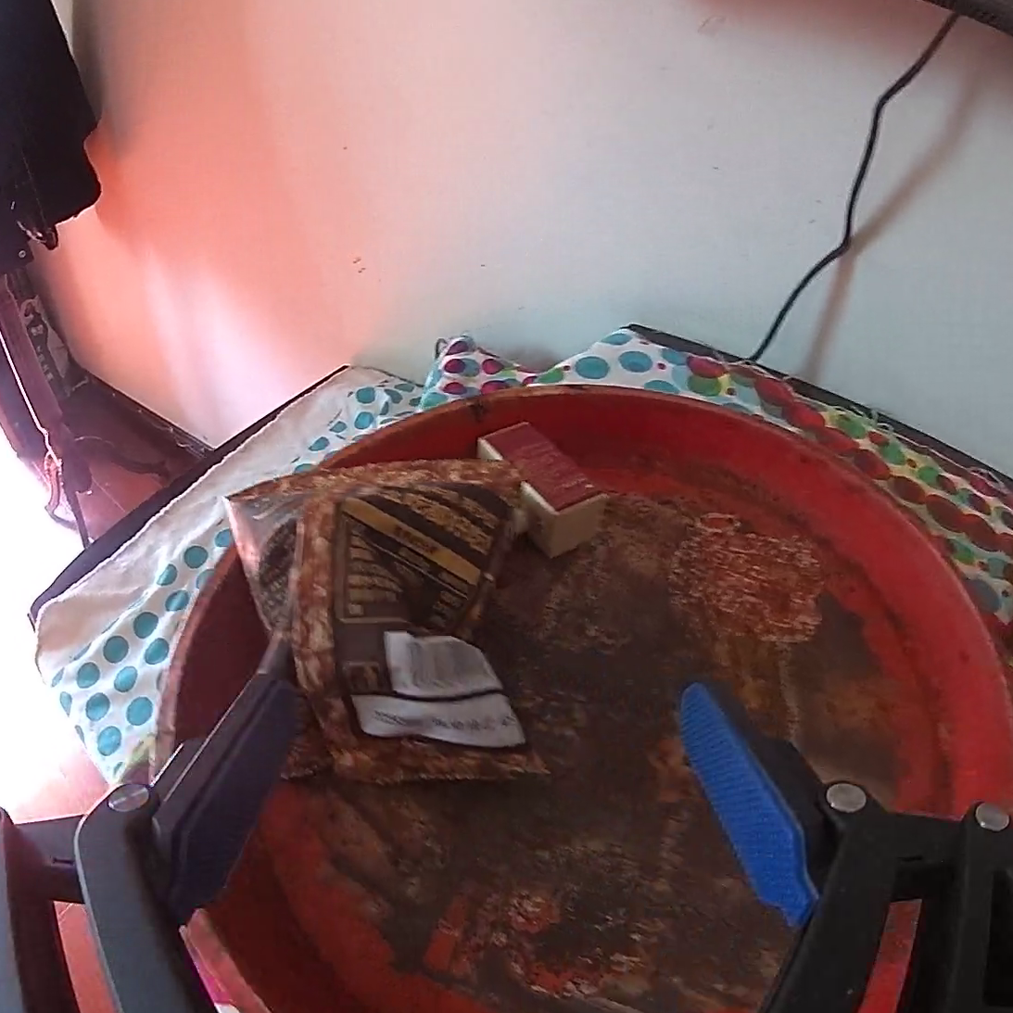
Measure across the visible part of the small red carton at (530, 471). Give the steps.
Real span ≈ 6.7 cm
Endpoints: (495, 431), (589, 539)
Span in pixels = √((589 − 495)² + (539 − 431)²) = 143 px
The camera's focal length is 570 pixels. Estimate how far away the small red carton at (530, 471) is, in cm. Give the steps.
Distance from the camera = focal length × real span ÷ span in pixels = 570 × 6.7 ÷ 143 = 26.7 cm
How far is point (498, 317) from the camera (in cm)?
52.2
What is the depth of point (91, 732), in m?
0.323
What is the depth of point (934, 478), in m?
0.289
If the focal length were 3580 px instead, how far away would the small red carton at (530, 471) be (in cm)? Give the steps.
Distance from the camera = focal length × real span ÷ span in pixels = 3580 × 6.7 ÷ 143 = 167.7 cm
